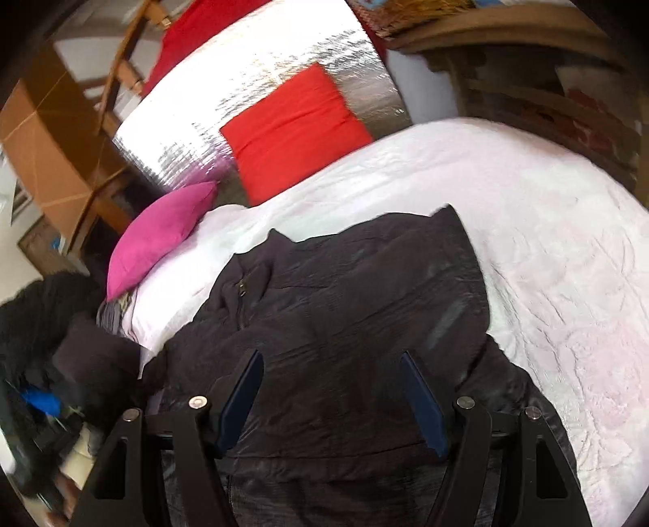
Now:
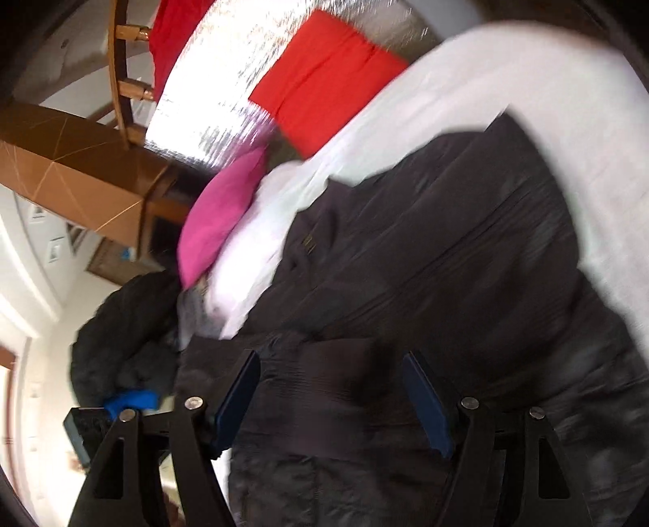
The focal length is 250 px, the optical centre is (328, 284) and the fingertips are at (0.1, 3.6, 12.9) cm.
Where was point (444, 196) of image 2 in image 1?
[379, 269]
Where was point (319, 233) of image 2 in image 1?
[253, 279]
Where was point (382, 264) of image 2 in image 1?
[312, 318]
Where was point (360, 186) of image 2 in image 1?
[303, 243]
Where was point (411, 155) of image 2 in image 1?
[357, 226]
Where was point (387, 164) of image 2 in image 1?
[332, 229]
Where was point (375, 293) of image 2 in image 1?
[303, 342]
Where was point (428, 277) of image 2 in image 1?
[353, 334]
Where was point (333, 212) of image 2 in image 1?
[271, 262]
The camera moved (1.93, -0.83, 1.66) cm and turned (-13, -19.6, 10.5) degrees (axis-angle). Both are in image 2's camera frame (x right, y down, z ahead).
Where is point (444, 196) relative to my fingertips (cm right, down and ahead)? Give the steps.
Same point in image 1: (379, 269)
Lens distortion: too large to triangulate
Estimated depth ≈ 14.4 cm
Right of the camera ≈ 7.6 cm
Down from the camera ≈ -5.8 cm
From the fingertips = (right, down, depth) - fingertips = (7.6, -5.8, 14.4) - (0.1, 3.6, 12.9) = (7.5, -9.4, 1.5) cm
Between the fingers? no
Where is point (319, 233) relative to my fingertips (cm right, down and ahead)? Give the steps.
Same point in image 1: (253, 279)
Lens distortion: too large to triangulate
Estimated depth ≈ 31.5 cm
Right of the camera = (x - centre x) × depth / focal length = (319 - 328) × 31.5 / 250 = -1.1 cm
Down from the camera = (y - centre y) × depth / focal length = (233 - 284) × 31.5 / 250 = -6.4 cm
From the fingertips = (right, down, depth) - fingertips = (-1.1, -6.4, 31.5) - (0.1, 3.6, 12.9) = (-1.2, -10.0, 18.6) cm
Between the fingers? no
